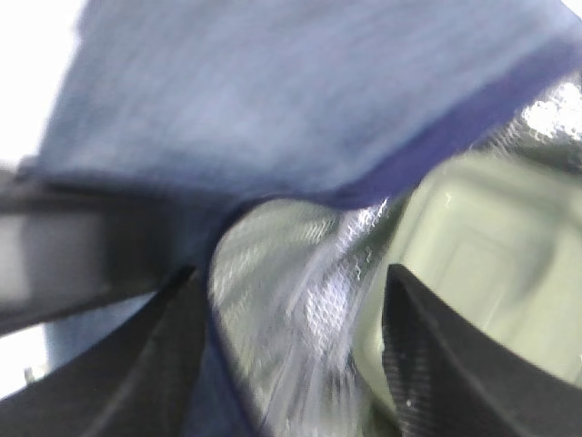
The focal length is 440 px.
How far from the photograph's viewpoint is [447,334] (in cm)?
8.3

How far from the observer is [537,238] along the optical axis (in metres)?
0.258

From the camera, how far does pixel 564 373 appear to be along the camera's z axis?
0.241 m

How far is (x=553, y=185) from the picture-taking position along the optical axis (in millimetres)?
255

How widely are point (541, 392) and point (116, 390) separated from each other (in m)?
0.062

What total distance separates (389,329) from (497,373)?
40 millimetres

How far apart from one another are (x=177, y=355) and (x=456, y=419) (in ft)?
0.187

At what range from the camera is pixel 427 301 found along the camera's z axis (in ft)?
0.317

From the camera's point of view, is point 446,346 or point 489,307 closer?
point 446,346

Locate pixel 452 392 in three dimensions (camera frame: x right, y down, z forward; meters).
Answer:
(0.026, 0.031, 0.072)

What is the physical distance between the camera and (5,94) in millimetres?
343

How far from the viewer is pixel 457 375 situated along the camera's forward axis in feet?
0.234

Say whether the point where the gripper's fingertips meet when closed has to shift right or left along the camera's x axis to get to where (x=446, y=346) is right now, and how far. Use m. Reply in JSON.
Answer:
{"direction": "right", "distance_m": 0.028}

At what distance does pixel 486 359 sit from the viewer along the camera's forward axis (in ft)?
0.249

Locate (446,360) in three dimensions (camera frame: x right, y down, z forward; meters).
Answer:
(0.026, 0.027, 0.076)

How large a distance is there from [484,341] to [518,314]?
20.7 cm

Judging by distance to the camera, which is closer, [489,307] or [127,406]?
[127,406]

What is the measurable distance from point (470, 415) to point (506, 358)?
0.049 feet

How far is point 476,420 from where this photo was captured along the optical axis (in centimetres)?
6.3

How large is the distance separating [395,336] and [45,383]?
71 mm

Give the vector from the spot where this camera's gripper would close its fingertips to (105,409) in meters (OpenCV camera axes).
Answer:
(-0.024, 0.003, -0.059)

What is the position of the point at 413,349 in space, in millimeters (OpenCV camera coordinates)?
(25, 30, 92)

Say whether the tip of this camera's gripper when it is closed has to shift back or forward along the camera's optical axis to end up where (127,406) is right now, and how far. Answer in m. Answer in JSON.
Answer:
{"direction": "back", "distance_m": 0.053}

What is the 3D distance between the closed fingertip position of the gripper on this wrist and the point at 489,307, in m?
0.195
